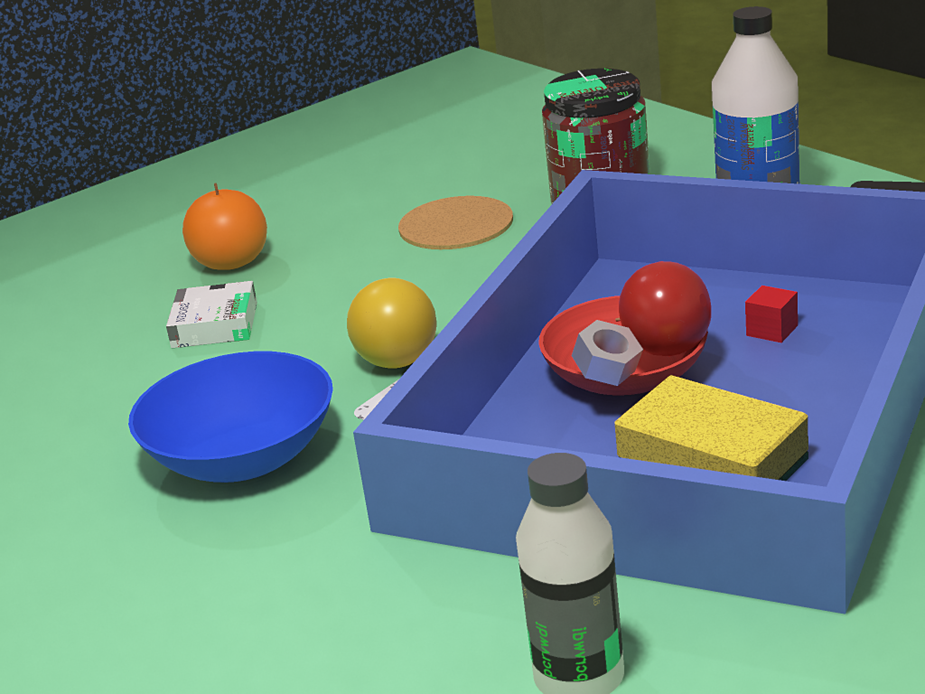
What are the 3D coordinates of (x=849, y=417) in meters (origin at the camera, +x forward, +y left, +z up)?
(1.063, -0.256, -0.046)

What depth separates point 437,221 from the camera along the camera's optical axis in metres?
1.41

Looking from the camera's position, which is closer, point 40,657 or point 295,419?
point 40,657

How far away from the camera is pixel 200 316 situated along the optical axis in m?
1.27

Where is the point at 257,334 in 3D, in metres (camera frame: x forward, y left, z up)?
(1.274, 0.162, 0.010)

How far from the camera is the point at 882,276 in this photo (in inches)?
47.83

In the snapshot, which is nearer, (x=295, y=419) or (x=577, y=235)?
(x=295, y=419)

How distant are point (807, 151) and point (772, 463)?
548 mm

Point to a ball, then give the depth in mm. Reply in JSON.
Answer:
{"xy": [391, 323], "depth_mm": 1157}

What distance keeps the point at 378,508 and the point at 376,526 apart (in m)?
0.01

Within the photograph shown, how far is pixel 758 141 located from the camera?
1.27 meters

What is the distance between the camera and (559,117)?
4.429ft

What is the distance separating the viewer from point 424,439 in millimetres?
966

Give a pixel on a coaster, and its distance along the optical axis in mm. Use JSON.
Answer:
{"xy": [455, 222], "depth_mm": 1405}

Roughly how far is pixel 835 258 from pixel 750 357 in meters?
0.13

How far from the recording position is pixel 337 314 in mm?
1287

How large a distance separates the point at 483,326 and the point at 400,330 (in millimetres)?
74

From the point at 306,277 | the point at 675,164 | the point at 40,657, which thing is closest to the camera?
the point at 40,657

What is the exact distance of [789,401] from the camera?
3.572ft
